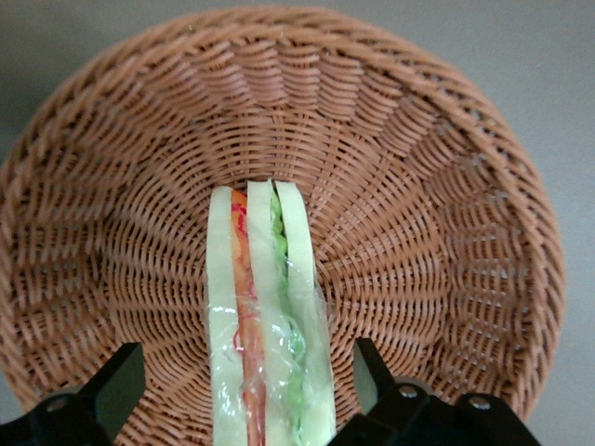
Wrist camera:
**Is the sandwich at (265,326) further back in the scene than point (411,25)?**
No

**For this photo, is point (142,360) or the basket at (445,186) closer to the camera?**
Point (142,360)

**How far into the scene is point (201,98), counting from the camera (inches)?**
7.4 in

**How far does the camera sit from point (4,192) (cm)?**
17.2 cm

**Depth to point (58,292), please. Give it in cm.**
20.8 cm

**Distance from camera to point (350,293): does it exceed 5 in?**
Yes

